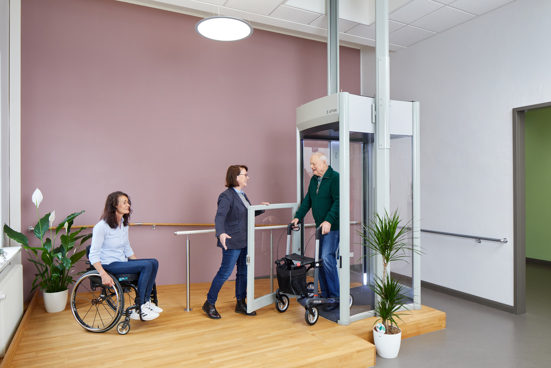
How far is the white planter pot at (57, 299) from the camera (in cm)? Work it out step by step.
Edges: (43, 296), (67, 296)
True size ≈ 23.3 cm
Size in pixels = 67 - 43 = 24 px
Focal length ≈ 360 px
Distance from the camera = focal length * true size / size in pixels = 360 * 23.3 / 24 = 349.5 cm
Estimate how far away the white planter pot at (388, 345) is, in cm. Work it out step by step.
Edges: (373, 328), (395, 357)
True size ≈ 28.7 cm
Size in pixels = sqrt((395 - 373)^2 + (357 - 328)^2) = 36 px
Distance from the camera = focal length * true size / size in pixels = 360 * 28.7 / 36 = 287.0 cm
